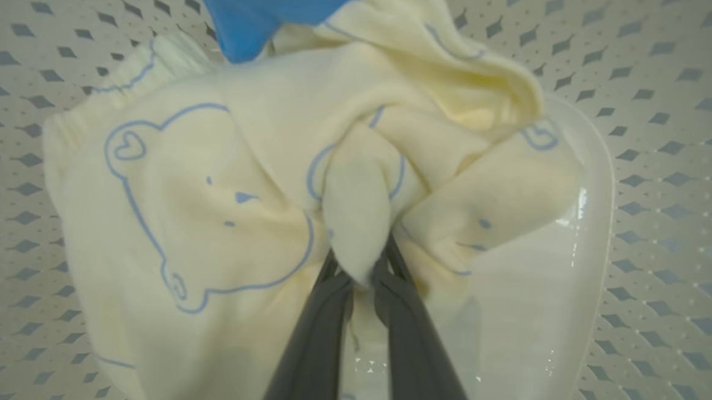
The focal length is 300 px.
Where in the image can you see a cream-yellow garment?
[189, 181]

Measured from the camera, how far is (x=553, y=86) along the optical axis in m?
0.11

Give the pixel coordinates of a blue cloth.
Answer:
(269,11)

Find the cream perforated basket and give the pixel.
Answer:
[680, 102]

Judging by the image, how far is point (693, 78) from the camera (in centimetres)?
7.0

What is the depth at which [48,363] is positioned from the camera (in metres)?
0.13

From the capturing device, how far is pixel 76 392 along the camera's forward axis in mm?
133
